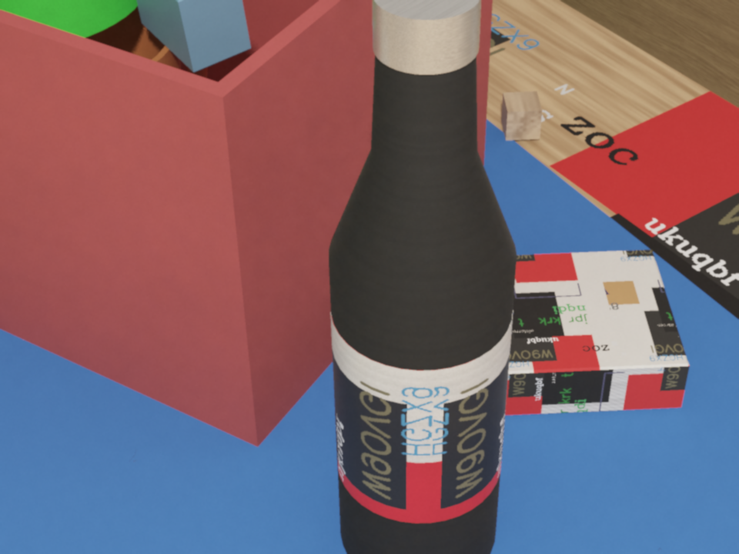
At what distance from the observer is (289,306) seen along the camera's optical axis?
53.5cm

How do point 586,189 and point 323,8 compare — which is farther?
point 586,189

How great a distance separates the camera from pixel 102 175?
50.0 cm

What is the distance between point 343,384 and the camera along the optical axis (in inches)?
17.63

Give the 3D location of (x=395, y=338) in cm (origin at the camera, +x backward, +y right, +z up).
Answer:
(-41.6, 0.8, -1.9)

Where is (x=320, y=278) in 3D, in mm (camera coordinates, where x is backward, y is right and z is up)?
(-551, -20, -1)

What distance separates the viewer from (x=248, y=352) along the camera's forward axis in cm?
51.8

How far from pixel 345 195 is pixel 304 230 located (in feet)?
0.099

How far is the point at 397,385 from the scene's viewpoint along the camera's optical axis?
0.429 meters

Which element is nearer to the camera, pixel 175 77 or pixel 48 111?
pixel 175 77

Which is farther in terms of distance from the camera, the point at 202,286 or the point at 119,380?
the point at 119,380

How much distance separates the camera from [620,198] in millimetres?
678

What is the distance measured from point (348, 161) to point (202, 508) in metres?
0.149

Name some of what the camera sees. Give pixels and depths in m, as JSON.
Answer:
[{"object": "box", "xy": [593, 335], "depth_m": 0.562}, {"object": "bottle", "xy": [421, 300], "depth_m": 0.406}]

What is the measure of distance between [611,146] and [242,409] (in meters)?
0.275

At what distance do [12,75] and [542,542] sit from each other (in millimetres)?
264

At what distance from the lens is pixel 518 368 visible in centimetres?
54.8

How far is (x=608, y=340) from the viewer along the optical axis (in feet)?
1.837
